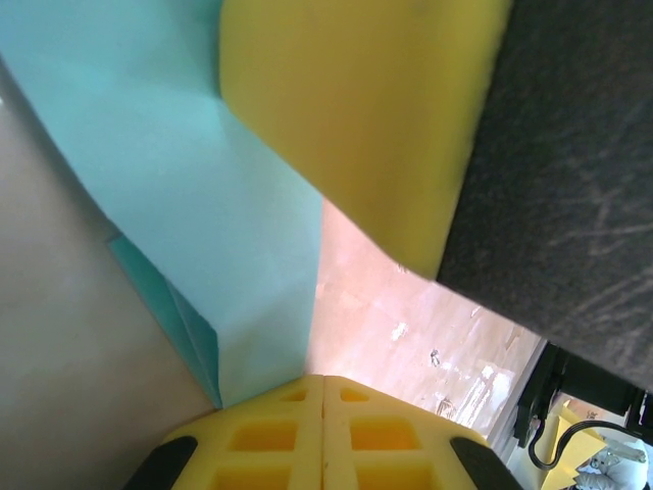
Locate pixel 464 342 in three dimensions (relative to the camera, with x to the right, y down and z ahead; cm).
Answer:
(6.5, 4.2, 17.9)

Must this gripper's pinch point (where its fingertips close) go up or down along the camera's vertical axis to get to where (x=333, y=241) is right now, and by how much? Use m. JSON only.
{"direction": "up", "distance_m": 0.036}

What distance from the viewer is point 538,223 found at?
30 mm

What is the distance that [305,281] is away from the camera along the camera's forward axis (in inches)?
3.23

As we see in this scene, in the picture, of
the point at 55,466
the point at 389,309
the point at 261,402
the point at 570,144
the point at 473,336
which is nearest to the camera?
the point at 570,144

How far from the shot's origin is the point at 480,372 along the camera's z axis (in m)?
0.213

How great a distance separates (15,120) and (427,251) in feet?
0.145

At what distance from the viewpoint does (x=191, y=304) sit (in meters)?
0.063

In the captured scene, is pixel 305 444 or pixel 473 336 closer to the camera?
pixel 305 444

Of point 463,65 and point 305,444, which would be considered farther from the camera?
point 305,444

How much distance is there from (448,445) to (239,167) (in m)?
0.053

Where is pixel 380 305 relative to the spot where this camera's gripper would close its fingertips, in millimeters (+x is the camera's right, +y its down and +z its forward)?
(16, -18, 18)

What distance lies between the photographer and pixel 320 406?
74 millimetres

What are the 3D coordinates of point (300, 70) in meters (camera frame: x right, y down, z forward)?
(-0.002, -0.019, 0.042)

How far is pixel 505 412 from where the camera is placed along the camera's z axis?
30.3 centimetres

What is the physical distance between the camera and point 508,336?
0.800ft

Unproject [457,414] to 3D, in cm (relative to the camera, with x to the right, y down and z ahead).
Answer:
(6.9, 8.4, 20.1)

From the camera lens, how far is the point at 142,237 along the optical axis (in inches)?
2.14

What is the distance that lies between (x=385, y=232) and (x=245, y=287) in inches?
1.49

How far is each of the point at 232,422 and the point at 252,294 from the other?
2.2 cm

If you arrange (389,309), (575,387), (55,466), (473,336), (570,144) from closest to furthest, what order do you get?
(570,144) → (55,466) → (389,309) → (473,336) → (575,387)

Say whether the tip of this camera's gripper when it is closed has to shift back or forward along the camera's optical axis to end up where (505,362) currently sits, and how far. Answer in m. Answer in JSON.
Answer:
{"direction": "forward", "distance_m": 0.164}

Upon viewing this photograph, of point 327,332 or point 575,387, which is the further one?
point 575,387

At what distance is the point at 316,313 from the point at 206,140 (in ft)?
0.156

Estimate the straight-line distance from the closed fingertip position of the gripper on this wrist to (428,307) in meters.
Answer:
0.059

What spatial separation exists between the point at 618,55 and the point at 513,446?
0.433 meters

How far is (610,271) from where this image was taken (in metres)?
0.028
